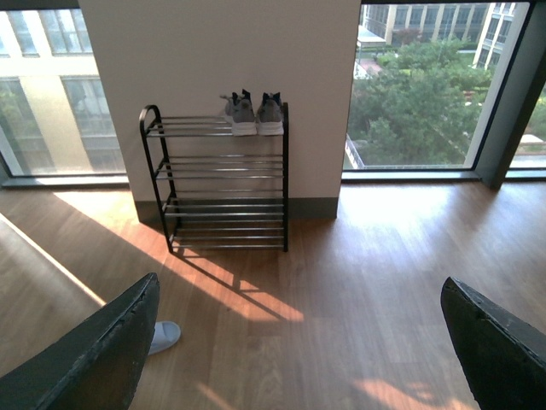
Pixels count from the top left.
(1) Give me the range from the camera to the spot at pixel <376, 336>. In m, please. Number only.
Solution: 0.987
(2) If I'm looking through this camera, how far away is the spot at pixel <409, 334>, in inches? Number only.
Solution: 39.0
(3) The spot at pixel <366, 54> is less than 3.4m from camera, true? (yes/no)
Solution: yes
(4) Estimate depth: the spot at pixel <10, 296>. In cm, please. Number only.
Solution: 110.4
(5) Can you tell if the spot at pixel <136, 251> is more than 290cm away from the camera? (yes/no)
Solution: no
